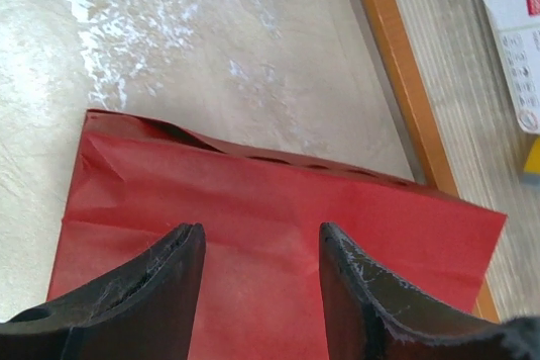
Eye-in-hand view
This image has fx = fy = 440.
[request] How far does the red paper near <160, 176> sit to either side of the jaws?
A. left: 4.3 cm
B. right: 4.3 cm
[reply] A
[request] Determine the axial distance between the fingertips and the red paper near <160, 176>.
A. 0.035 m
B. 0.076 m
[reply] A
